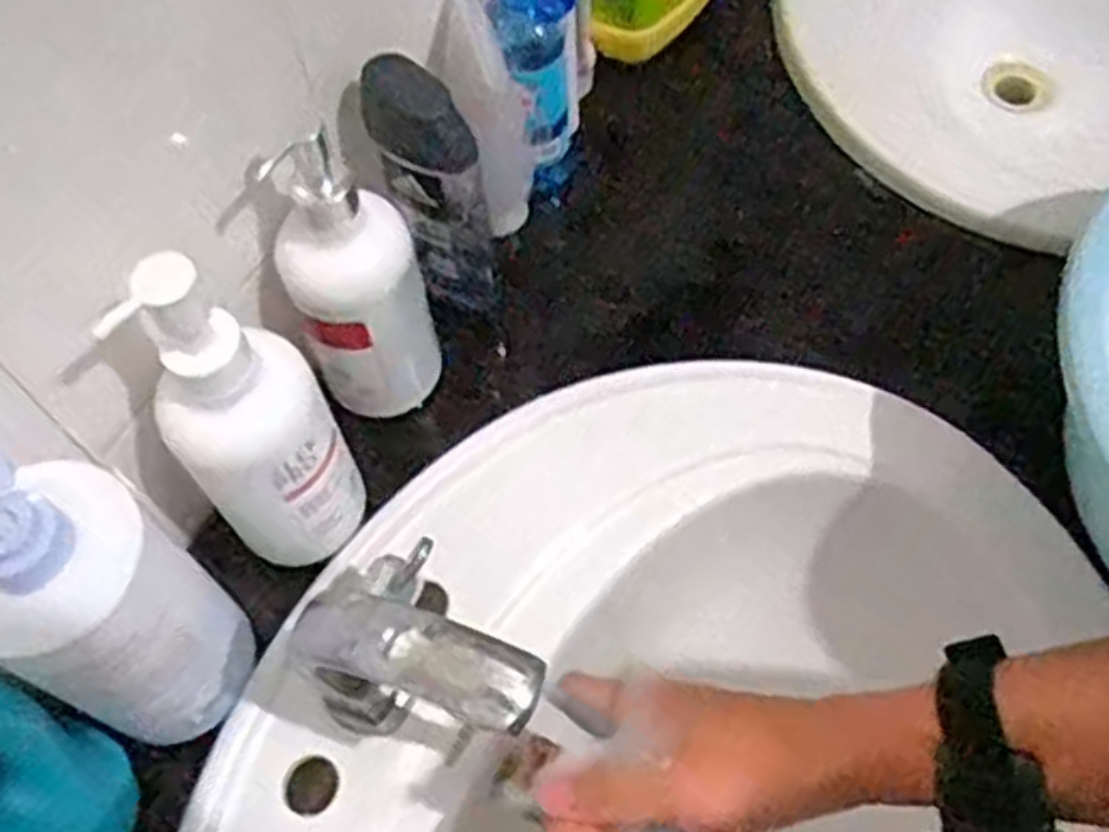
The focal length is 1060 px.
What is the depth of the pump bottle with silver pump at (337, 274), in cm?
55.6
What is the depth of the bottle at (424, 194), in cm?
59.4
